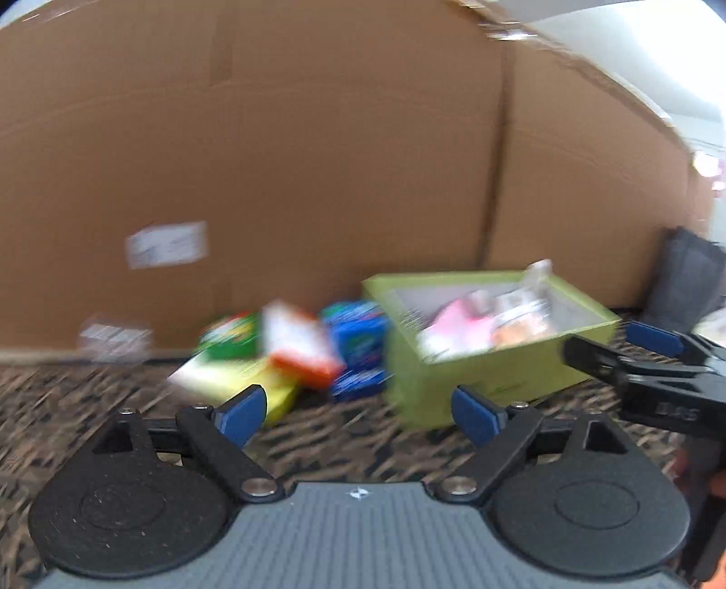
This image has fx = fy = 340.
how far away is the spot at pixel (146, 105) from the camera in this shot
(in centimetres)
Roughly 24.6 cm.
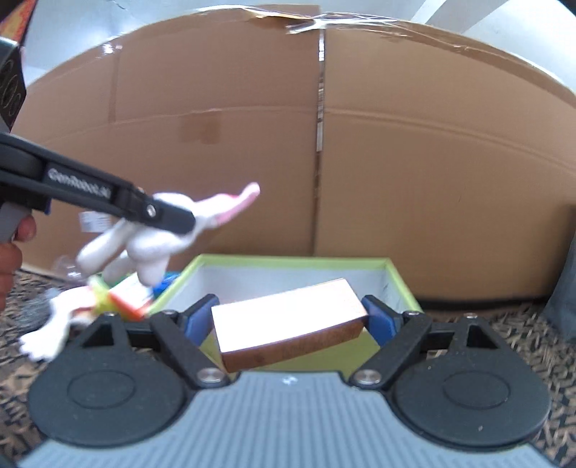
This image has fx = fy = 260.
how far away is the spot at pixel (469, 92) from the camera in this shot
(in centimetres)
Roughly 30.9 cm.
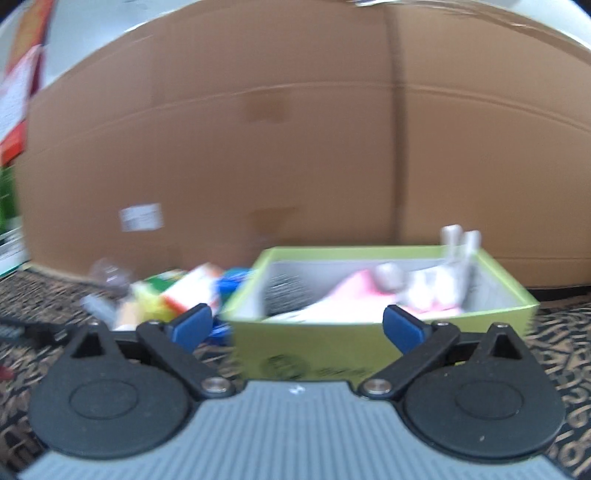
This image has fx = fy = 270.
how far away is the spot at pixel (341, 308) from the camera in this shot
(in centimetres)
Roughly 30.6 cm.
